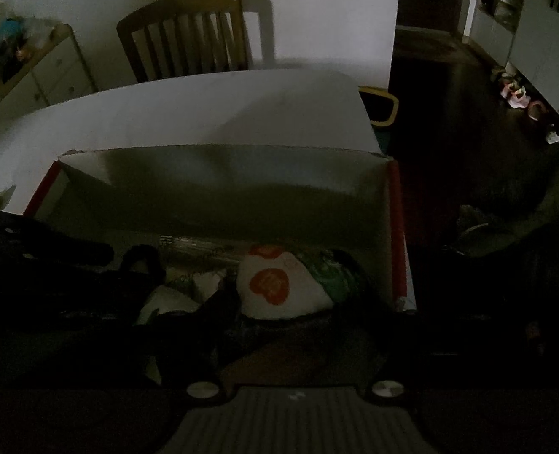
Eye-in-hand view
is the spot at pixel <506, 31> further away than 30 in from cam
yes
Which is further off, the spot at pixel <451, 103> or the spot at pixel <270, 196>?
the spot at pixel <451, 103>
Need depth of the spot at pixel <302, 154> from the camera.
8 in
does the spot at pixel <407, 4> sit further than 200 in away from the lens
no
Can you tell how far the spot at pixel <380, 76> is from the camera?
45 in
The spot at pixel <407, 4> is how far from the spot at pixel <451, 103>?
46 in
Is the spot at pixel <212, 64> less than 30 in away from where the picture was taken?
no
